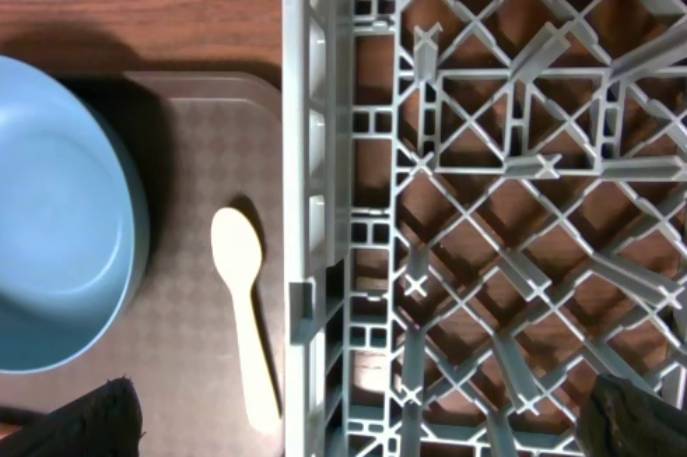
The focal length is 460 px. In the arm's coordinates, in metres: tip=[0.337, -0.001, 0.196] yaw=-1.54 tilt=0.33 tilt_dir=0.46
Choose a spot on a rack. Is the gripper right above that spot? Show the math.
Rack: at (540, 208)
Going straight down, the gripper lands at: (399, 267)
Gap right in the image ≈ 0.085 m
Gap up in the image ≈ 0.036 m
Image right, in the arm's axes = (cos(yaw), sin(yaw)) = (cos(-1.54), sin(-1.54)) = (0.031, -1.000)
Image up, in the arm's axes = (-sin(yaw), cos(yaw)) = (1.000, 0.031)
Move = gap right × image right + gap up × image up = 0.085 × (0.031, -1.000) + 0.036 × (1.000, 0.031) = (0.039, -0.084) m
New position = tip + move = (0.337, -0.001) + (0.039, -0.084) = (0.376, -0.085) m
Distance to move = √(0.039² + (-0.084)²) = 0.093 m
Lined up (within 0.02 m)? 0.093 ≥ 0.02, so no
